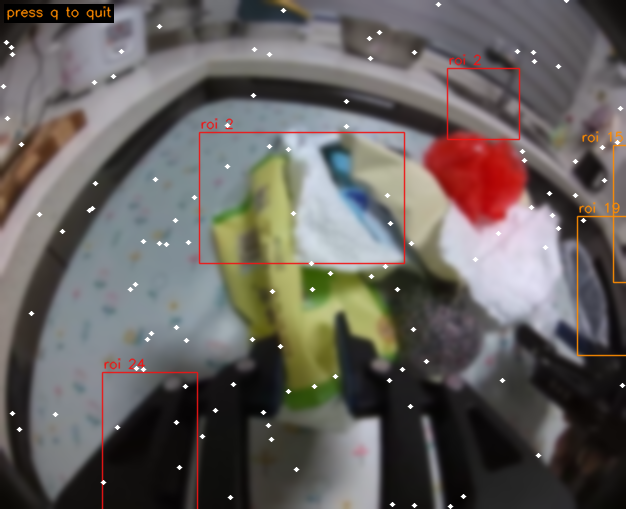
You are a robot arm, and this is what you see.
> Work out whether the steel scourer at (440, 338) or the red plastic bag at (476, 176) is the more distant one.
The red plastic bag.
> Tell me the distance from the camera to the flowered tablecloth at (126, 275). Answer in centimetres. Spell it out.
Seventeen centimetres.
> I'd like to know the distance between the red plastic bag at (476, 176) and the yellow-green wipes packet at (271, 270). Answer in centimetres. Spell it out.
Seventeen centimetres.
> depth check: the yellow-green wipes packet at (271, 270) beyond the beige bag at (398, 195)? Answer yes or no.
No.
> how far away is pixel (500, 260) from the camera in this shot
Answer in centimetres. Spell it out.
Sixteen centimetres.
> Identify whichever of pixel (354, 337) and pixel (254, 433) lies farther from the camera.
Pixel (254, 433).
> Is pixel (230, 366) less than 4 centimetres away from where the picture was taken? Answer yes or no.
No.
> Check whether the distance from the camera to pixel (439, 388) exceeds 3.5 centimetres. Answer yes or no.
Yes.
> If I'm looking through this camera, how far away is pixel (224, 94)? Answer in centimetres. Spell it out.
Forty centimetres.
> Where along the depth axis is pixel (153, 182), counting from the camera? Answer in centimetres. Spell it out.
Twenty-three centimetres.
